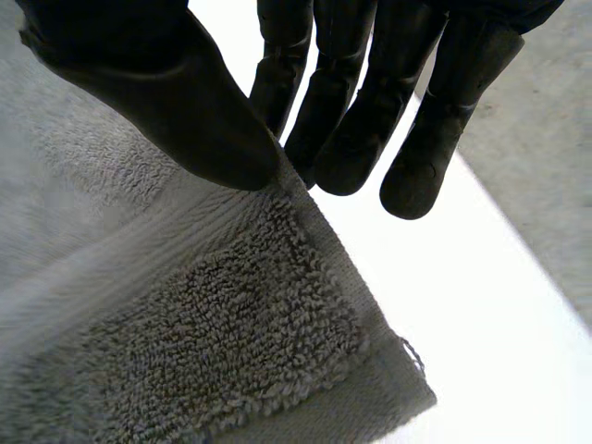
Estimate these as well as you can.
The scene depth at point (480, 218) is 55.4 centimeters.
When point (532, 336) and point (554, 247) are compared by distance to the camera, the closer is point (532, 336).
The segment joining point (554, 247) and point (531, 351) has a length of 19.3 centimeters.
From the viewpoint of this photo, point (590, 88) is 47.8 centimeters away.
The camera is separated from point (583, 158) by 50.4 centimeters.
